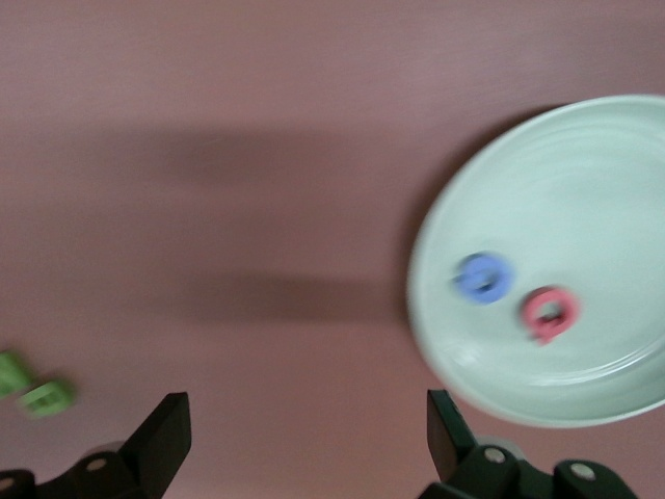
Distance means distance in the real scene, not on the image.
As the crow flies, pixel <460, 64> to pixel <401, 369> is 19.4 cm.
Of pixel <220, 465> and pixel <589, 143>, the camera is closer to pixel <589, 143>.
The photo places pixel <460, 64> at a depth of 21.5 cm.
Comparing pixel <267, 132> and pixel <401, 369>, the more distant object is pixel <401, 369>.
